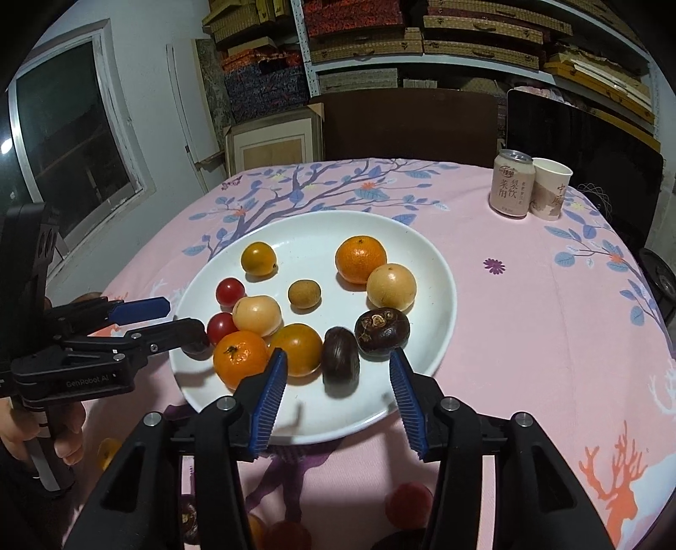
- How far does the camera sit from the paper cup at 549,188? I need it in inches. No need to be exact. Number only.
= 10
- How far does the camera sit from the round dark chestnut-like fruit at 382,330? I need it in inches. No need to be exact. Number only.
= 7
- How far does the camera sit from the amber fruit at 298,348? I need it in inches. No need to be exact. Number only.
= 7
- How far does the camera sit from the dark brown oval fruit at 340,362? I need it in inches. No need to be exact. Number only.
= 6
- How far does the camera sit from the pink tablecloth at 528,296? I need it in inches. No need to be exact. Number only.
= 8
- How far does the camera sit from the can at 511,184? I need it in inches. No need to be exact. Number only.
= 11
